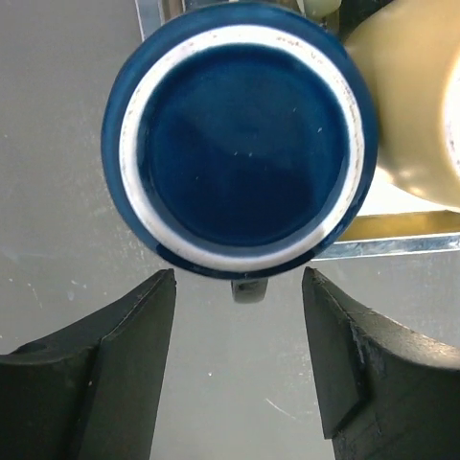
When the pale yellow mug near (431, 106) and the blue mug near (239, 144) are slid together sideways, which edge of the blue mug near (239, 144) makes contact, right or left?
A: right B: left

A

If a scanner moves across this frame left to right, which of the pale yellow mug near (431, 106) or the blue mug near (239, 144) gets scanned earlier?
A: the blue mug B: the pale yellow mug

A

